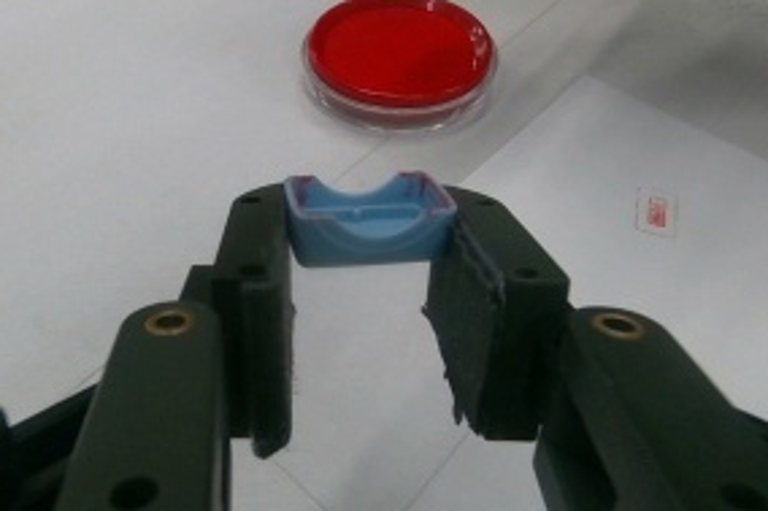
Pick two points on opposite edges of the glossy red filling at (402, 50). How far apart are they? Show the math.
True size ≈ 7.4 cm
Edges: (309, 50), (490, 50)
Size in the image = 490 - 309 = 181 px
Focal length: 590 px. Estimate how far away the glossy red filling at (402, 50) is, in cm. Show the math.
Distance = focal length · true size / size in the image = 590 · 7.4 / 181 = 24.1 cm
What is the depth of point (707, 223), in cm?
20.3
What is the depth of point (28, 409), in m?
0.167
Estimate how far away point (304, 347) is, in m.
0.178
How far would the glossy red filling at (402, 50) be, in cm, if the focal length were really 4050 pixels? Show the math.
Distance = focal length · true size / size in the image = 4050 · 7.4 / 181 = 165.6 cm
